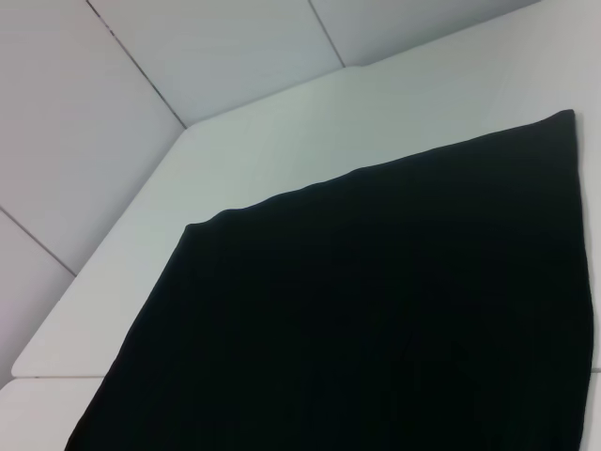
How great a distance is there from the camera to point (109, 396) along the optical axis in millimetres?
628

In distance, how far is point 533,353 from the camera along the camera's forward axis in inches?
15.48

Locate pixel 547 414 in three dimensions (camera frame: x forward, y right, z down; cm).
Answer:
(35.9, 15.1, 11.7)

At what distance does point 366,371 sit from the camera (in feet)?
1.505

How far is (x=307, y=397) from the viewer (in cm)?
47.3

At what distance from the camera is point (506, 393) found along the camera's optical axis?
0.383m

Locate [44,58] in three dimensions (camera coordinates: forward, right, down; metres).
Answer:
(0.942, -0.429, -0.276)

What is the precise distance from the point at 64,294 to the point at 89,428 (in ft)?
1.153

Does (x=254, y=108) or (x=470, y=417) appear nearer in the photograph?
(x=470, y=417)

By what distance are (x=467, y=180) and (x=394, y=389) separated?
23.3cm

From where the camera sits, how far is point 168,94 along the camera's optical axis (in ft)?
3.678

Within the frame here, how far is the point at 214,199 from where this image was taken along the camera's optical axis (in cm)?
85.8

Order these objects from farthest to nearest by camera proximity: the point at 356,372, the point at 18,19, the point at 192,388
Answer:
the point at 18,19 → the point at 192,388 → the point at 356,372

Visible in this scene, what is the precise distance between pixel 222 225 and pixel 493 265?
1.336 feet

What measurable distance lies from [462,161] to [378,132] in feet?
0.549

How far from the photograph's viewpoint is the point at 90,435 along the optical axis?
0.596 metres

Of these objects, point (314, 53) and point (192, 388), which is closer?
point (192, 388)

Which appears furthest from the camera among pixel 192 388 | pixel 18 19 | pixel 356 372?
pixel 18 19

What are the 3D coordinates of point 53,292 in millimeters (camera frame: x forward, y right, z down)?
(924, -406, 106)

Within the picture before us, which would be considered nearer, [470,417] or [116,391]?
[470,417]

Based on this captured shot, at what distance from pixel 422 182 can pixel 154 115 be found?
0.687 meters

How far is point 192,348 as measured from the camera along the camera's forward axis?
0.610 metres

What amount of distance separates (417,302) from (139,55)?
808 mm
